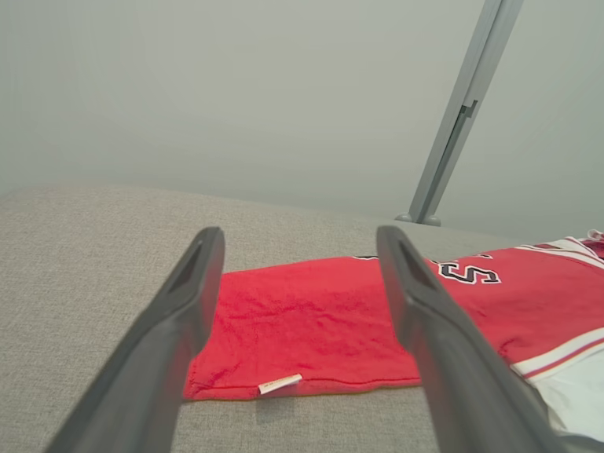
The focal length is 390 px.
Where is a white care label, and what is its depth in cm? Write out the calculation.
Position in the image: (289, 380)
Opposite edges: (259, 389), (302, 377)
Apparent size = sqrt((302 - 259)^2 + (389 - 377)^2) = 45 px
True size ≈ 2.6 cm
Distance = focal length * true size / apparent size = 390 * 2.6 / 45 = 22.5 cm
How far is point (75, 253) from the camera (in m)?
0.345
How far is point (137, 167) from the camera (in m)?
0.750
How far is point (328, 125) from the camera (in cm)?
74.6
